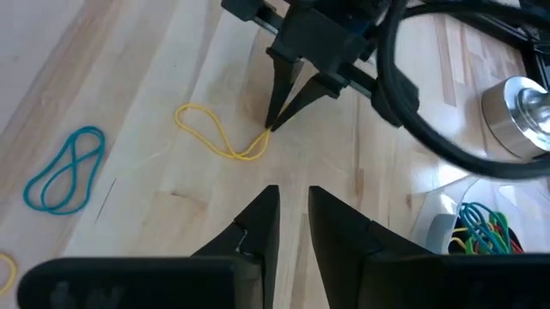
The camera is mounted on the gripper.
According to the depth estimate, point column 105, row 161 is 228 mm from the camera.
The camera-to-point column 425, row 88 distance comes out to 397 mm.
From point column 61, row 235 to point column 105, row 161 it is 61 mm.
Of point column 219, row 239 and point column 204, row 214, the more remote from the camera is point column 204, row 214.
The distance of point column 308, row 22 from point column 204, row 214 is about 170 mm.
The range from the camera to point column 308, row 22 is 186 mm.
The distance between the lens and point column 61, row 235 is 200 mm.
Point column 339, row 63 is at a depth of 195 mm.
